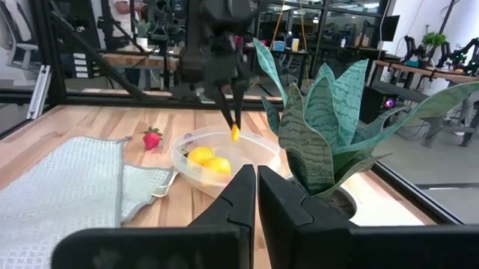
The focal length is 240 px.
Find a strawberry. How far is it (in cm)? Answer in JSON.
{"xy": [152, 138], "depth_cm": 48.5}
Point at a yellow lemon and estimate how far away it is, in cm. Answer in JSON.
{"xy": [202, 153], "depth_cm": 40.3}
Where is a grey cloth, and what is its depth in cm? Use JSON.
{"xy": [69, 197], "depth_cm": 33.0}
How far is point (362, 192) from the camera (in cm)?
42.3
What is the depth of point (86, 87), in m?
0.790
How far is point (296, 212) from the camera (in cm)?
6.5
